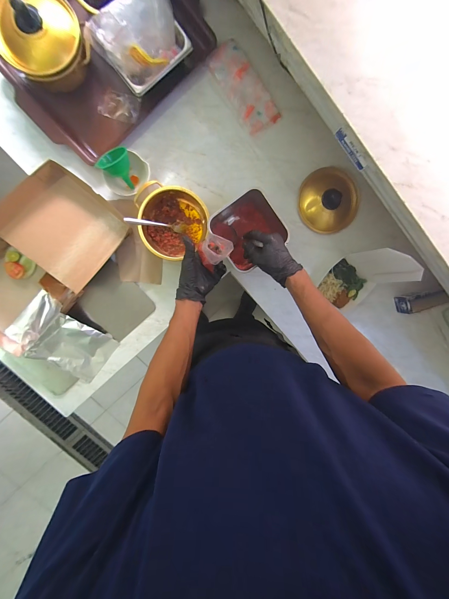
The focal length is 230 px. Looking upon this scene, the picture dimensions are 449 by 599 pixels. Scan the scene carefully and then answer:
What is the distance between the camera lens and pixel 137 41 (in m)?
0.47

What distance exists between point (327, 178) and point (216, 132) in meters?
0.33

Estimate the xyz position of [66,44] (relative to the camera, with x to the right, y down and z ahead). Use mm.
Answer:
(-353, -568, 508)

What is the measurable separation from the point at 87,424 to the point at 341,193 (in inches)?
73.80

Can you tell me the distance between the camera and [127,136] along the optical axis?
1.960 feet

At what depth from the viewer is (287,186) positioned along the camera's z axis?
2.091 ft

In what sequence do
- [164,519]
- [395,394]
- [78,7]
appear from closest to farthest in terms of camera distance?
[164,519]
[395,394]
[78,7]

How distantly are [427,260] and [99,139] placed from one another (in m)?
0.87

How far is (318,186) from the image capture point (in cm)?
62.5

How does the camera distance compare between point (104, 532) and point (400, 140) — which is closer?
point (104, 532)

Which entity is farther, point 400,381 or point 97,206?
point 97,206

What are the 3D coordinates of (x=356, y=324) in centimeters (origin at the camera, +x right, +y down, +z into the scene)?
(42.0, 8.1, 72.5)

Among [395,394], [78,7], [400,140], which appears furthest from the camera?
[78,7]

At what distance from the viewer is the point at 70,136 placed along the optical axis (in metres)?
0.58

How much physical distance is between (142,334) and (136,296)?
0.378 feet

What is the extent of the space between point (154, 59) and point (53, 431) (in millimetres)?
1948

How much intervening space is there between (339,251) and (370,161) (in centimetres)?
26.1

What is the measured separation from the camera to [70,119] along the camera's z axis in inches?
22.90

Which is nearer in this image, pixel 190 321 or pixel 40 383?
pixel 190 321

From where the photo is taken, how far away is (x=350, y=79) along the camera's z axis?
414 mm

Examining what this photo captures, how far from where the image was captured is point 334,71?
1.351 feet

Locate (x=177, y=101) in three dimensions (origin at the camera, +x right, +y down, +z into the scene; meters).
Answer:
(-0.124, -0.516, 0.594)

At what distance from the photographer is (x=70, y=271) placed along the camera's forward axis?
0.60 metres
